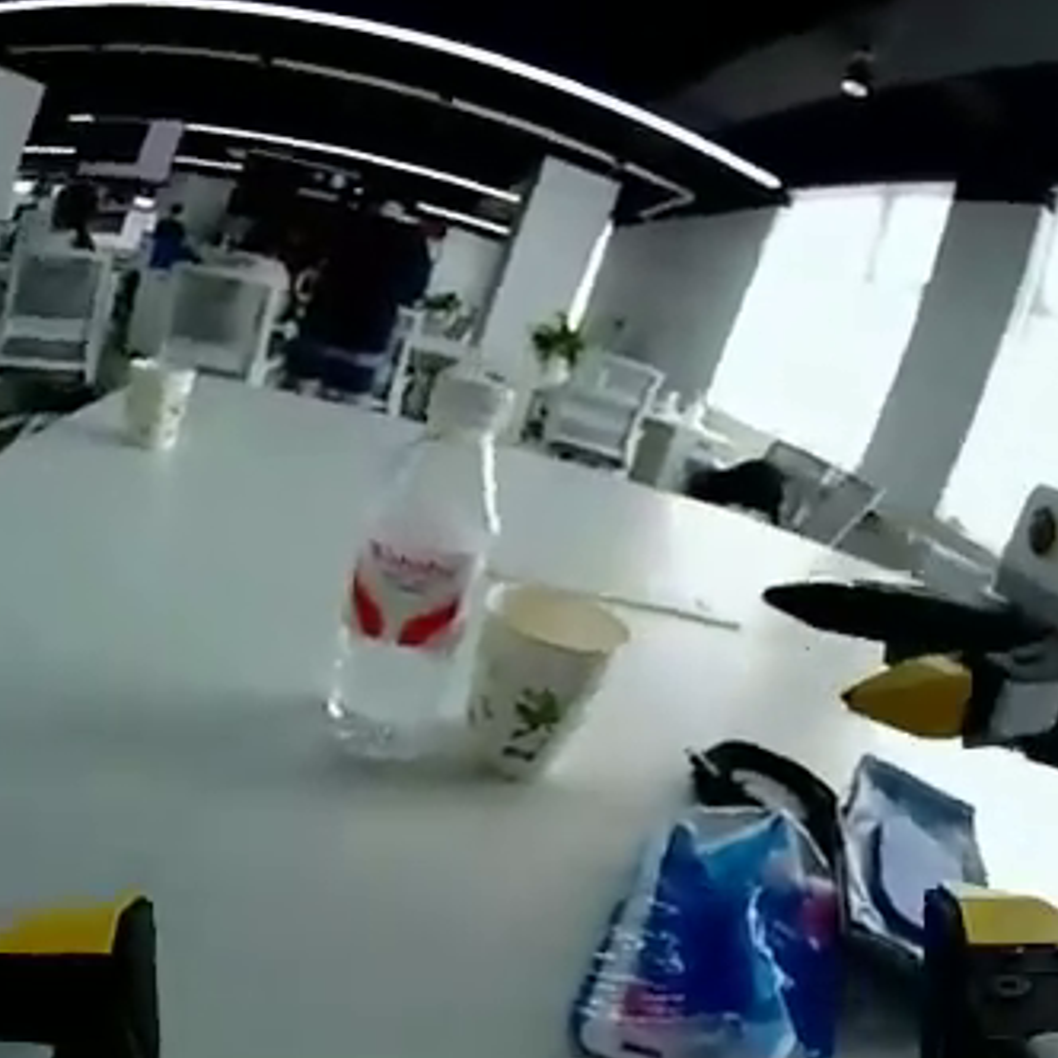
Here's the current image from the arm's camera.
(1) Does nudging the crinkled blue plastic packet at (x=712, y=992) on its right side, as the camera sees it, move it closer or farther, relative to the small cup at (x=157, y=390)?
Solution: Closer
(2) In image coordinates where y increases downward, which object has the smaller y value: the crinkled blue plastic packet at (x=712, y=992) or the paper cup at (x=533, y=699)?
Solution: The paper cup
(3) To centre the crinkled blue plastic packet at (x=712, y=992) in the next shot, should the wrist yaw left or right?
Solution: Right
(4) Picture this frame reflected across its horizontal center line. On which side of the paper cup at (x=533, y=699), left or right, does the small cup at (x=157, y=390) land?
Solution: Left
